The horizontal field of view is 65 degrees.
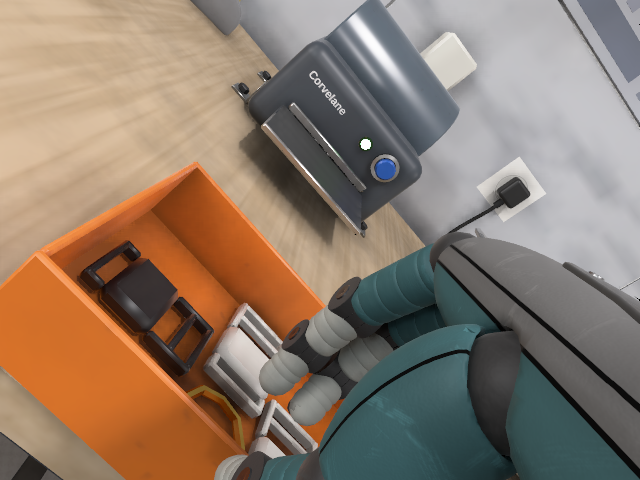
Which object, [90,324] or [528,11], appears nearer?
[90,324]

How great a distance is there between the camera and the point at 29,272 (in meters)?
0.14

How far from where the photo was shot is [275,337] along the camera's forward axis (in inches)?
10.27

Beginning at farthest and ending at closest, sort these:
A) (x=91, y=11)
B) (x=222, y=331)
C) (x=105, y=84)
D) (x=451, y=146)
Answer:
(x=451, y=146), (x=91, y=11), (x=105, y=84), (x=222, y=331)

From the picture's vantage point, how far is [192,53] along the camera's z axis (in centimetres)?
47.1

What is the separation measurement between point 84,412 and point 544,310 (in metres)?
0.14

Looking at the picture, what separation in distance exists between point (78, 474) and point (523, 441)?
0.520 feet

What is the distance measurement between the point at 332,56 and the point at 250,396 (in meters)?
0.34

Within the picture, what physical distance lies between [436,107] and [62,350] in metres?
0.48

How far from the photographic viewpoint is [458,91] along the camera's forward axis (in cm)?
75.0

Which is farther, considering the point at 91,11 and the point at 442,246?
the point at 91,11

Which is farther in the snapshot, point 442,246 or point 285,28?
point 285,28

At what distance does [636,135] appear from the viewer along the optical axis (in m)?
0.75

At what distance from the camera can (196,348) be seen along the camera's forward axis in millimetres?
207

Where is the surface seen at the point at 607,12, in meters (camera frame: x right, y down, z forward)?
(0.395, -0.313, 0.690)

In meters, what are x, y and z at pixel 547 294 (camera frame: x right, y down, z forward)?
(0.036, 0.009, 0.078)

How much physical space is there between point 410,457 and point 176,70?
399 mm

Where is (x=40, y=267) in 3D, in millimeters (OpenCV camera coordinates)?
(-75, 7, 135)

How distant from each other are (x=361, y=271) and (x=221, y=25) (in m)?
0.35

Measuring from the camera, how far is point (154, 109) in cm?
33.6

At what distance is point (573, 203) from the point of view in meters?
0.80

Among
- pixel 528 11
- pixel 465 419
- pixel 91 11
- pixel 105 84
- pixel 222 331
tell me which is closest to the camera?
pixel 465 419

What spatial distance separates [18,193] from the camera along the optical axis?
19.6cm
